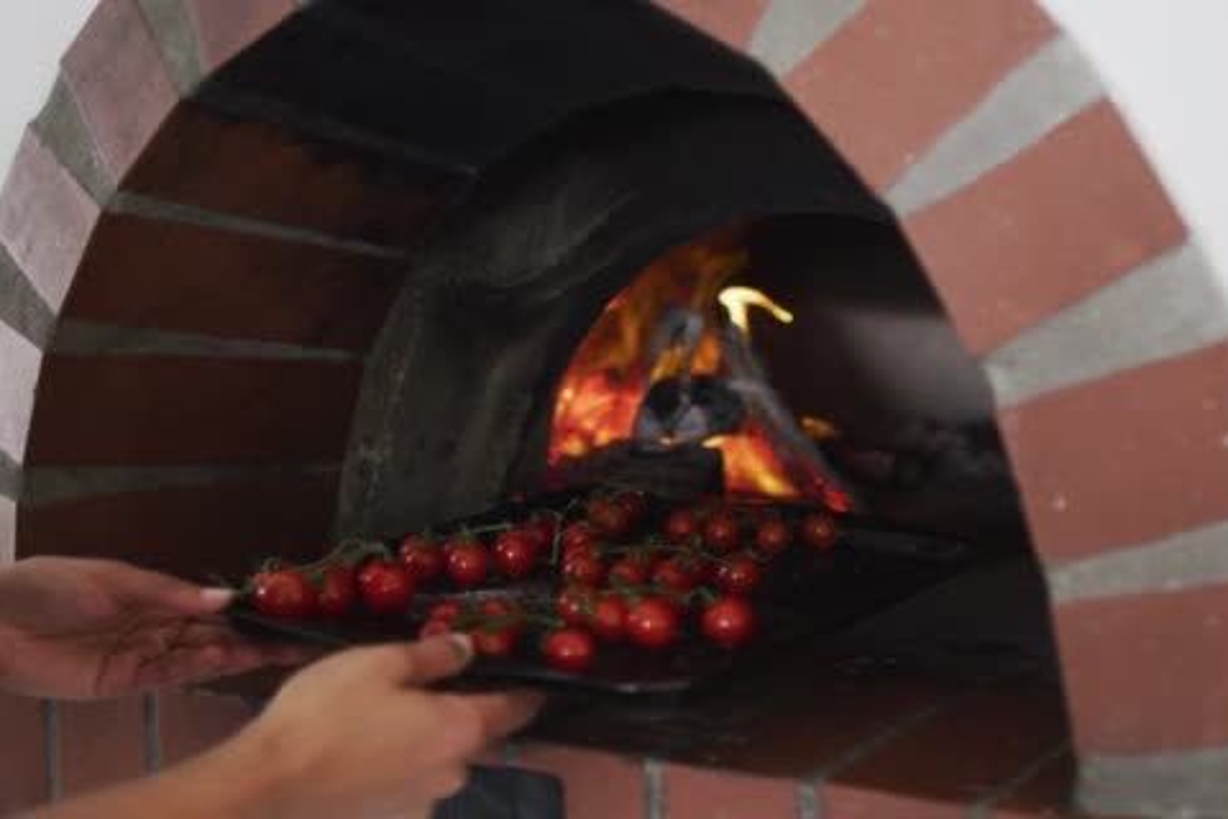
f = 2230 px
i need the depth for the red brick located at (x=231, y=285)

About 120.9 centimeters

